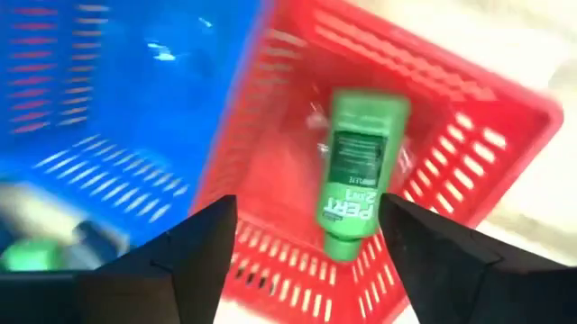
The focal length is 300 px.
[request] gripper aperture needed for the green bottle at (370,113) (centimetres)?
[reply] 3.3cm, roughly.
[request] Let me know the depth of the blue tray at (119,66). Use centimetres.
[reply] Around 18.2cm.
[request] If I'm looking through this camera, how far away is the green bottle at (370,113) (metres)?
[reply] Somewhere near 0.141m.
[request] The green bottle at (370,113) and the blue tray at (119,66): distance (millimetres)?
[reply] The distance is about 155mm.
